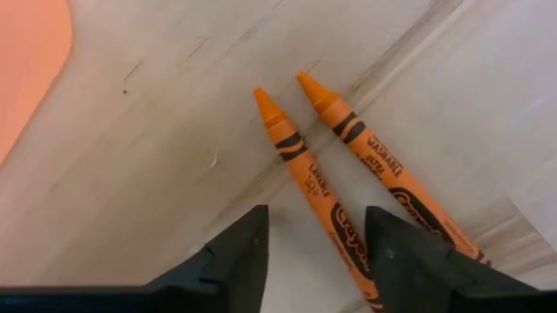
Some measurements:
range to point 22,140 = 0.12 m
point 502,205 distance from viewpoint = 0.10 m
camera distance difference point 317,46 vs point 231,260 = 0.03 m
